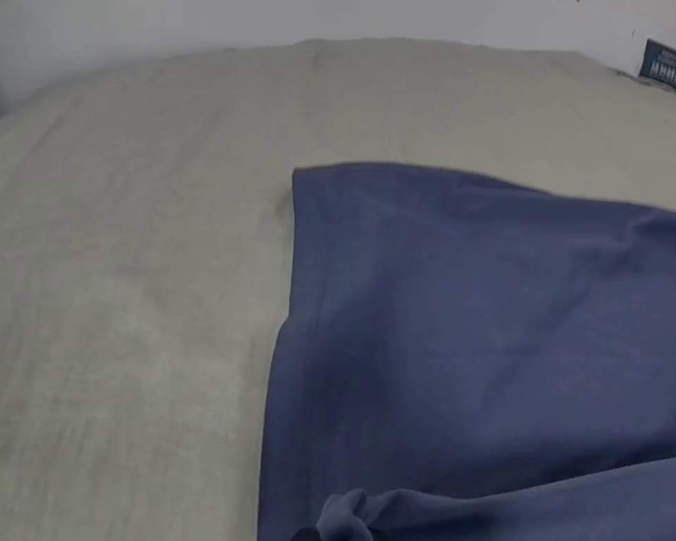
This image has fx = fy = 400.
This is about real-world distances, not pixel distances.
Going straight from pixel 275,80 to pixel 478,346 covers 0.472 meters.
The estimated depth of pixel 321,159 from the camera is 0.320 meters.
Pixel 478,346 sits 0.179 meters from the camera.
